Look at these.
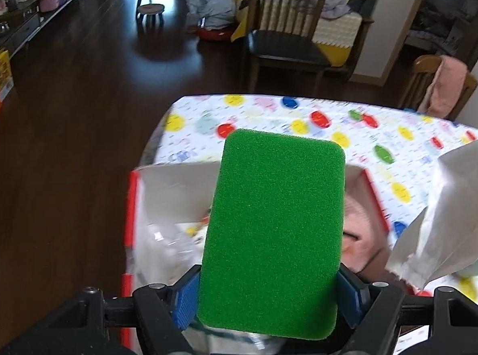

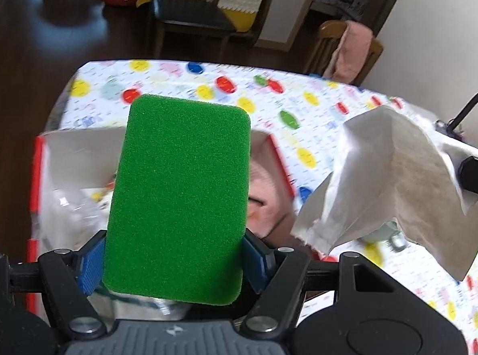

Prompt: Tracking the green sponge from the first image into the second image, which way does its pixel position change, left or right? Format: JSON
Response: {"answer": "left"}

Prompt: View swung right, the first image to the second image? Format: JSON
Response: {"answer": "yes"}

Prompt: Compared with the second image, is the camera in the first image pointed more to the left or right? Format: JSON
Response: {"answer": "left"}

